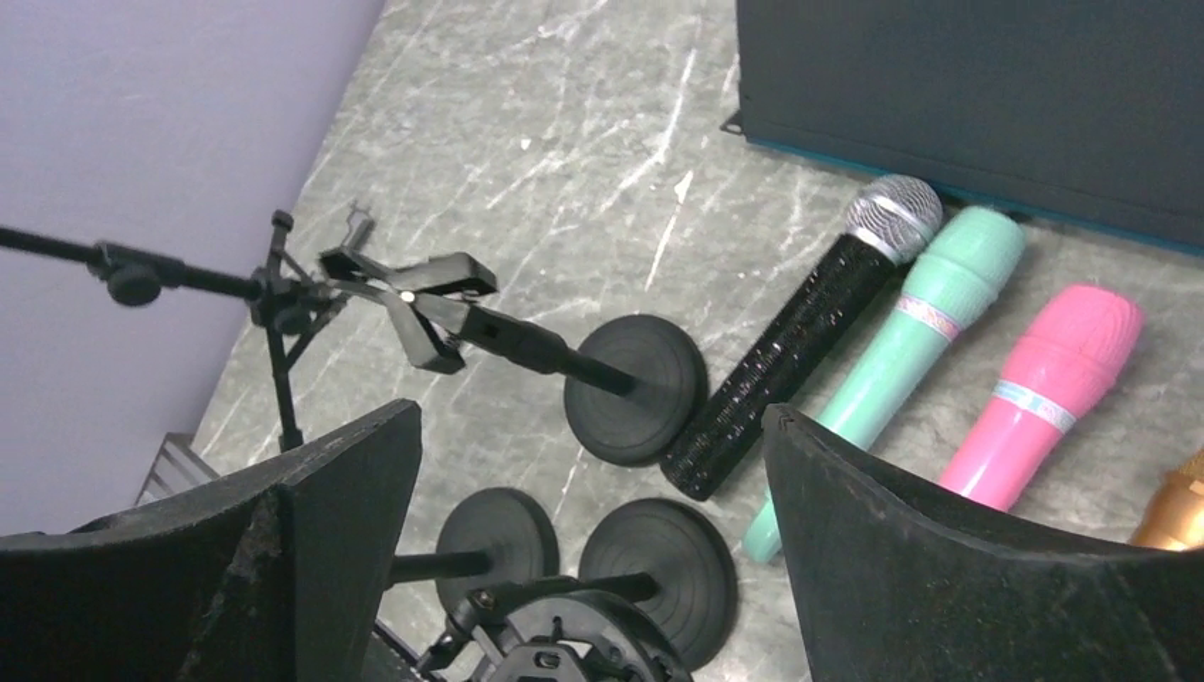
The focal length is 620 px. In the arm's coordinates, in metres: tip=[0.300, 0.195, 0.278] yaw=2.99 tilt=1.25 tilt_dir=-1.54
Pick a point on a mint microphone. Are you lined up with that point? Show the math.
Mint microphone: pixel (963, 269)
Going straight down, the gripper lands at: (824, 493)
Gap right in the picture ≈ 0.093 m
Gap up in the picture ≈ 0.109 m
Picture right, in the arm's axes = (cos(yaw), sin(yaw)) = (cos(2.99), sin(2.99)) = (-0.989, 0.151)
Picture up, in the arm's axes = (-sin(yaw), cos(yaw)) = (-0.151, -0.989)
Move = gap right * picture right + gap up * picture up = 0.093 * (-0.989, 0.151) + 0.109 * (-0.151, -0.989) = (-0.108, -0.094) m
Target = tip + move = (0.300, 0.195) + (-0.108, -0.094) = (0.192, 0.101) m
Distance to move = sqrt((-0.108)^2 + (-0.094)^2) = 0.143 m
Lined up (within 0.02 m)? 0.143 >= 0.02, so no
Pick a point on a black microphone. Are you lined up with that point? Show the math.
Black microphone: pixel (892, 216)
Going straight down, the gripper lands at: (824, 493)
Gap right in the picture ≈ 0.063 m
Gap up in the picture ≈ 0.146 m
Picture right, in the arm's axes = (cos(yaw), sin(yaw)) = (cos(2.99), sin(2.99)) = (-0.989, 0.151)
Picture up, in the arm's axes = (-sin(yaw), cos(yaw)) = (-0.151, -0.989)
Move = gap right * picture right + gap up * picture up = 0.063 * (-0.989, 0.151) + 0.146 * (-0.151, -0.989) = (-0.084, -0.135) m
Target = tip + move = (0.300, 0.195) + (-0.084, -0.135) = (0.216, 0.060) m
Distance to move = sqrt((-0.084)^2 + (-0.135)^2) = 0.159 m
Lined up (within 0.02 m)? 0.159 >= 0.02, so no
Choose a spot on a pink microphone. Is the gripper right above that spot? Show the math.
Pink microphone: pixel (1072, 348)
Going straight down, the gripper lands at: (824, 493)
Gap right in the picture ≈ 0.131 m
Gap up in the picture ≈ 0.059 m
Picture right, in the arm's axes = (cos(yaw), sin(yaw)) = (cos(2.99), sin(2.99)) = (-0.989, 0.151)
Picture up, in the arm's axes = (-sin(yaw), cos(yaw)) = (-0.151, -0.989)
Move = gap right * picture right + gap up * picture up = 0.131 * (-0.989, 0.151) + 0.059 * (-0.151, -0.989) = (-0.138, -0.039) m
Target = tip + move = (0.300, 0.195) + (-0.138, -0.039) = (0.162, 0.156) m
Distance to move = sqrt((-0.138)^2 + (-0.039)^2) = 0.143 m
Lined up (within 0.02 m)? 0.143 >= 0.02, so no
